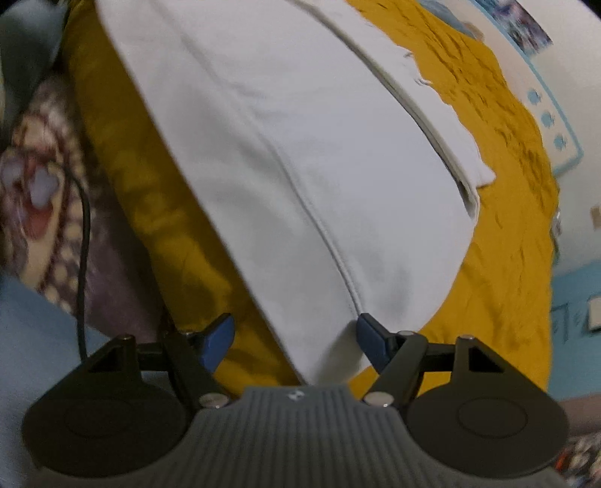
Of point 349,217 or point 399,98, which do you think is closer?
point 349,217

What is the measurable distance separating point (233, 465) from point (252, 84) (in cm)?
20.2

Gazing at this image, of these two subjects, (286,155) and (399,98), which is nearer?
(286,155)

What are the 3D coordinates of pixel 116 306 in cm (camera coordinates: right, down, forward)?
(-16.1, 4.8, 21.0)

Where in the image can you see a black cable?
(85, 244)

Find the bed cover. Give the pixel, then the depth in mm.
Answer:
(507, 244), 410 mm

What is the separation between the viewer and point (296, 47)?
0.227 meters

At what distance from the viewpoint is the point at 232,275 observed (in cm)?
14.8

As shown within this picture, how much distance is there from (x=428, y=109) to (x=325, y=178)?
0.399 metres

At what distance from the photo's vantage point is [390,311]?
0.163 meters

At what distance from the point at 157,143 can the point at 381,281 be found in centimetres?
16.5

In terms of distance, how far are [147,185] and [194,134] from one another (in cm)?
4.6

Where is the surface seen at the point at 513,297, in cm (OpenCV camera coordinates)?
(33.3, 6.8, 33.3)

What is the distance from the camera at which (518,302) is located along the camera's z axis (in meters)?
0.351

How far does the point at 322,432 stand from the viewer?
4.8 cm

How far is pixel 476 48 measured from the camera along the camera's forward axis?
3.310ft

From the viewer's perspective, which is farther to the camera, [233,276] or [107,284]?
[107,284]

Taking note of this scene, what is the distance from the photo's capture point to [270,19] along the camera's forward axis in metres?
0.229

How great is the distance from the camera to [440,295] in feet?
0.630
